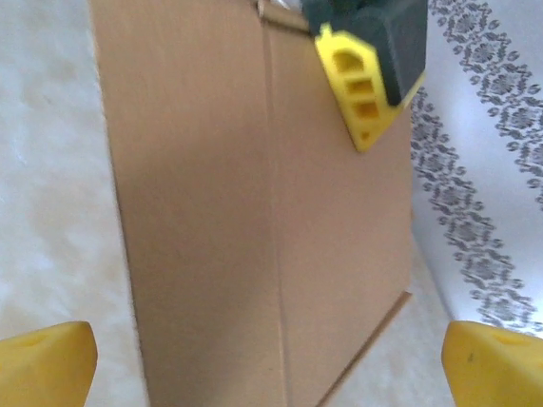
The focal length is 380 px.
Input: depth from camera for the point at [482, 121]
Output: Approx. 56.1 cm
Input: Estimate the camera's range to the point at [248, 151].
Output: Approx. 10.7 cm
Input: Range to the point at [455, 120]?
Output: Approx. 58.8 cm
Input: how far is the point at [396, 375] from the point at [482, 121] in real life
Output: Approx. 39.2 cm
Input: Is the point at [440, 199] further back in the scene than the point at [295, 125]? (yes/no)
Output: Yes
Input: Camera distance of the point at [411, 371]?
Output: Approx. 43.3 cm
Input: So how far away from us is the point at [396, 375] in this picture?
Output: Approx. 41.1 cm
